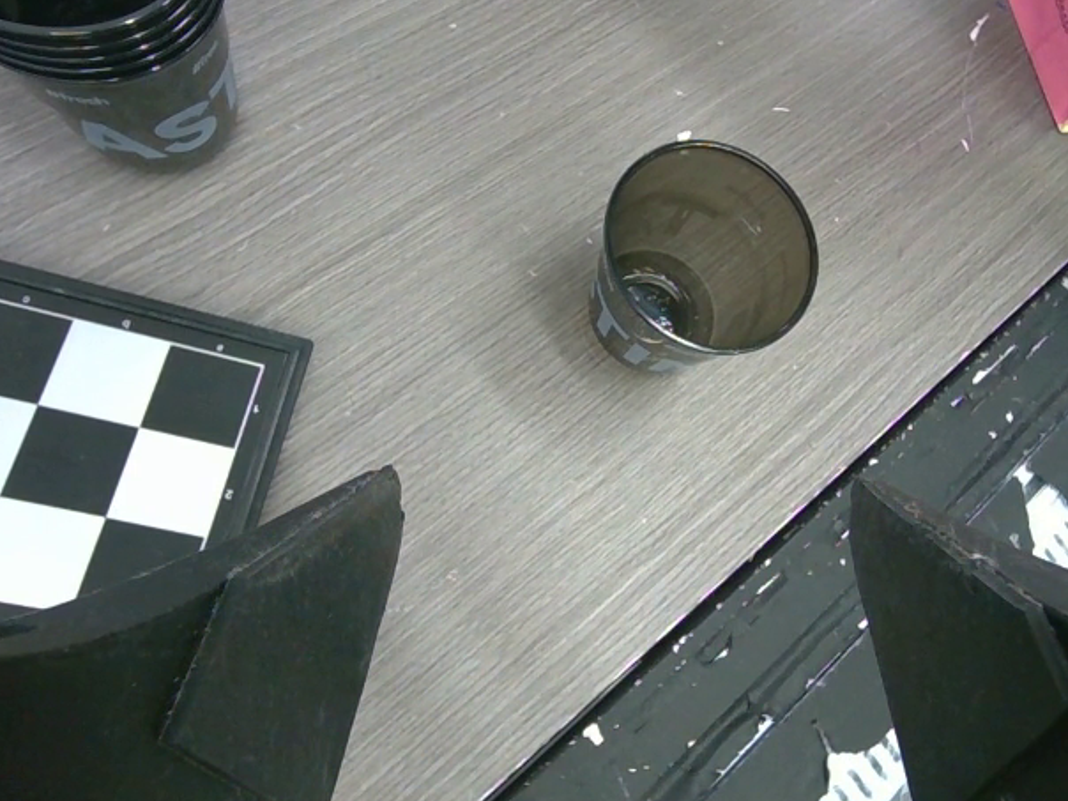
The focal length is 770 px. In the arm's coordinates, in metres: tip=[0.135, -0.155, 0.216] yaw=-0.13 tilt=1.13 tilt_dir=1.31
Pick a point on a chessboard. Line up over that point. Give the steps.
Chessboard: pixel (92, 402)
Going straight down, the gripper lands at: (503, 541)
Offset right in the image ≈ -0.162 m
Offset up in the image ≈ 0.047 m
Image right, in the arm's axes = (cos(yaw), sin(yaw)) = (cos(-0.13), sin(-0.13)) = (0.992, -0.130)
Image up, in the arm's axes = (-sin(yaw), cos(yaw)) = (0.130, 0.992)
Move = offset right · image right + offset up · image up = -0.162 · (0.992, -0.130) + 0.047 · (0.130, 0.992) = (-0.155, 0.068) m
Target = tip + move = (0.135, -0.155) + (-0.155, 0.068) = (-0.020, -0.087) m
Distance to move = √((-0.155)² + 0.068²) = 0.169 m
Lined up before moving (within 0.02 m)? 0.169 ≥ 0.02, so no
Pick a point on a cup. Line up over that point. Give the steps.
Cup: pixel (706, 273)
Going straight down, the gripper lands at: (503, 541)
Offset right in the image ≈ 0.088 m
Offset up in the image ≈ 0.127 m
Image right, in the arm's axes = (cos(yaw), sin(yaw)) = (cos(-0.13), sin(-0.13)) = (0.992, -0.130)
Image up, in the arm's axes = (-sin(yaw), cos(yaw)) = (0.130, 0.992)
Move = offset right · image right + offset up · image up = 0.088 · (0.992, -0.130) + 0.127 · (0.130, 0.992) = (0.104, 0.115) m
Target = tip + move = (0.135, -0.155) + (0.104, 0.115) = (0.239, -0.040) m
Distance to move = √(0.104² + 0.115²) = 0.155 m
Lined up before moving (within 0.02 m)? 0.155 ≥ 0.02, so no
